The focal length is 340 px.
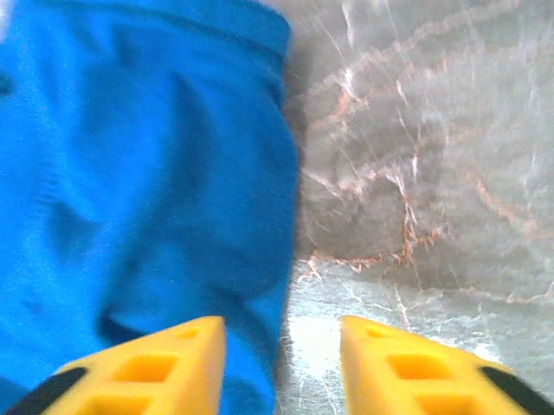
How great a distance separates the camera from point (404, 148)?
0.325ft

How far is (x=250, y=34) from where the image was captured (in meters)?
0.10

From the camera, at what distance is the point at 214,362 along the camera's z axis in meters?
0.08

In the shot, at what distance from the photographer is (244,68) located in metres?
0.10

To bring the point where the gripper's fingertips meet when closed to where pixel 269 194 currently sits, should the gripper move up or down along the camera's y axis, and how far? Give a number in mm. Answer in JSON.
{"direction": "up", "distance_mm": 39}

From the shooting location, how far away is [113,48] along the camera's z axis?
103mm

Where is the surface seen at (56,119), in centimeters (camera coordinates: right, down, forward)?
(-7.1, -2.7, 10.6)

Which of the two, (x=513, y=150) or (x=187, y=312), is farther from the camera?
(x=187, y=312)

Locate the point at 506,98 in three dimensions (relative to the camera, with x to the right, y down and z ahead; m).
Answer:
(0.060, -0.028, 0.089)

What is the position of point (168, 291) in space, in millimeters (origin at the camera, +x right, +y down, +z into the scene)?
(-38, 29, 114)

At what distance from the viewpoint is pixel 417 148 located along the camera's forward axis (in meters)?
0.10

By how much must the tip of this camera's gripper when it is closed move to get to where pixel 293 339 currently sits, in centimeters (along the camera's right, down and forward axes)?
(0.4, 1.3, 2.8)

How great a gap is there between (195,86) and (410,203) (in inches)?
2.94

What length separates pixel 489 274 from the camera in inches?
3.88

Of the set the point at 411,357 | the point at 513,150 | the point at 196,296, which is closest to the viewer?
the point at 411,357

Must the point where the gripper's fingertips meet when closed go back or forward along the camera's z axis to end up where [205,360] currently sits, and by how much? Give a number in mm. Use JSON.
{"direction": "back", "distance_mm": 19}

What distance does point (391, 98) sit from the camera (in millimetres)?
97

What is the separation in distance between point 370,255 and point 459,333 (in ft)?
0.12

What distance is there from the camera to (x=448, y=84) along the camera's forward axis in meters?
0.09

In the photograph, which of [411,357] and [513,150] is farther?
[513,150]

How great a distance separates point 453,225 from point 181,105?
8.9 centimetres

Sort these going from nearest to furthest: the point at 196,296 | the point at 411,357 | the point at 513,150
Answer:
the point at 411,357, the point at 513,150, the point at 196,296

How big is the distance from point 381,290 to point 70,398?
0.09 m

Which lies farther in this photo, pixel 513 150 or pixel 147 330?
pixel 147 330

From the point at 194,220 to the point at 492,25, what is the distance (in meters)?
0.10

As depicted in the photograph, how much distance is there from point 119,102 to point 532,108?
11.8cm

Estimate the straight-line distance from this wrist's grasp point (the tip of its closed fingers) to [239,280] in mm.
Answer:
28
